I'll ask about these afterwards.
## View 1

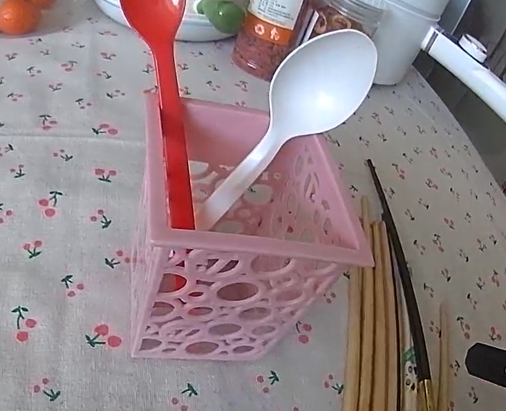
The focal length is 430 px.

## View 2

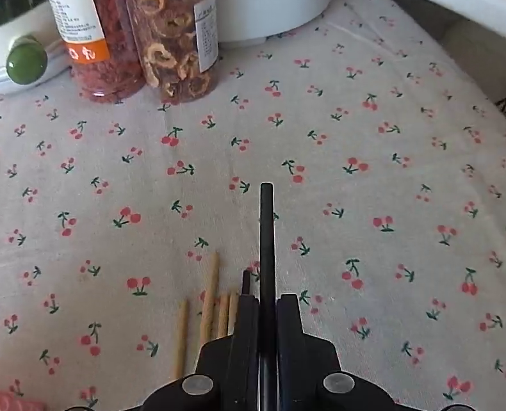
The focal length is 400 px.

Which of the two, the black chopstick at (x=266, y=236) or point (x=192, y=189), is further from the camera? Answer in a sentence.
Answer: Ranking the black chopstick at (x=266, y=236) and point (x=192, y=189) by depth, the farther comes out as point (x=192, y=189).
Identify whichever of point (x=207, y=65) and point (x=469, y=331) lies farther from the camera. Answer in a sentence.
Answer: Between point (x=469, y=331) and point (x=207, y=65), the one that lies farther from the camera is point (x=207, y=65).
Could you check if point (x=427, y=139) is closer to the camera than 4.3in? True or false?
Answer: false
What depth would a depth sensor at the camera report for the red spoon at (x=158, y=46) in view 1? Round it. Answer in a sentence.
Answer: By my estimate, the red spoon at (x=158, y=46) in view 1 is 6in from the camera.
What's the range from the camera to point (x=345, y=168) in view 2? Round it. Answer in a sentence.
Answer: Looking through the camera, point (x=345, y=168) in view 2 is about 10in away.
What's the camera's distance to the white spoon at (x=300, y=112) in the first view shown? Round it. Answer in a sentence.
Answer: Seen from the camera, the white spoon at (x=300, y=112) in the first view shown lies at a depth of 7in.
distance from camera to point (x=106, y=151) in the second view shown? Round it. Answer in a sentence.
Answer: The distance between the lens and point (x=106, y=151) in the second view shown is 10in.
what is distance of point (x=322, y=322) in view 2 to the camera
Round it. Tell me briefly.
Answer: The scene depth at point (x=322, y=322) in view 2 is 8in.
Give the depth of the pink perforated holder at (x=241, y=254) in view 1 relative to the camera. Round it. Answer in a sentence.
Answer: Relative to the camera, the pink perforated holder at (x=241, y=254) in view 1 sits at a depth of 5in.
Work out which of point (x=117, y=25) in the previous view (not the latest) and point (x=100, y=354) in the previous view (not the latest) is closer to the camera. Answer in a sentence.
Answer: Between point (x=117, y=25) in the previous view (not the latest) and point (x=100, y=354) in the previous view (not the latest), the one more in the foreground is point (x=100, y=354) in the previous view (not the latest).
